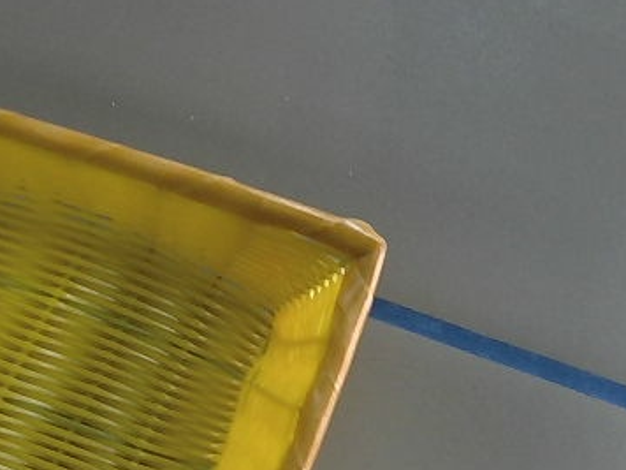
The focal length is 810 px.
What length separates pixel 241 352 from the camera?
36.6cm

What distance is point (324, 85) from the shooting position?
0.394 m

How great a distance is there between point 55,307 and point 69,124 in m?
0.089

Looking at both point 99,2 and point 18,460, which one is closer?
point 18,460

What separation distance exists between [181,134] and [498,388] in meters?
0.190

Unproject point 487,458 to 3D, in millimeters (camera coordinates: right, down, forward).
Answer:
(80, 102, 363)

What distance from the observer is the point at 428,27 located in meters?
0.396

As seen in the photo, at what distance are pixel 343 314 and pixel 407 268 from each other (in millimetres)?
74

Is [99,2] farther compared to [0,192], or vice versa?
[99,2]

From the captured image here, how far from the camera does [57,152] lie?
12.74 inches

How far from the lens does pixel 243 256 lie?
34.8cm

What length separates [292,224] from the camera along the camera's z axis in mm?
318

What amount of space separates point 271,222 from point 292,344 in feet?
0.183

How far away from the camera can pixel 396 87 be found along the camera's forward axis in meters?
0.392

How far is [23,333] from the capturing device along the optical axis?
0.368 meters

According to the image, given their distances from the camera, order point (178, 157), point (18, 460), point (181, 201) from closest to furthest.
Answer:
point (181, 201)
point (18, 460)
point (178, 157)

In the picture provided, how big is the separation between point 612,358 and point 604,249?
51 millimetres

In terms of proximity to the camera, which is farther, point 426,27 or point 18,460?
point 426,27

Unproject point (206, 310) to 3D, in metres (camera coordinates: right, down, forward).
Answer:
(-0.048, 0.034, 0.369)

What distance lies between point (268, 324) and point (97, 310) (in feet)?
0.256

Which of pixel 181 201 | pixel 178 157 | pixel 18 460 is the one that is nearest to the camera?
pixel 181 201

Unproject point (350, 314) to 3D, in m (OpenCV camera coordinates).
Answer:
(0.015, 0.031, 0.311)

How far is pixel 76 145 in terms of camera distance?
0.320m
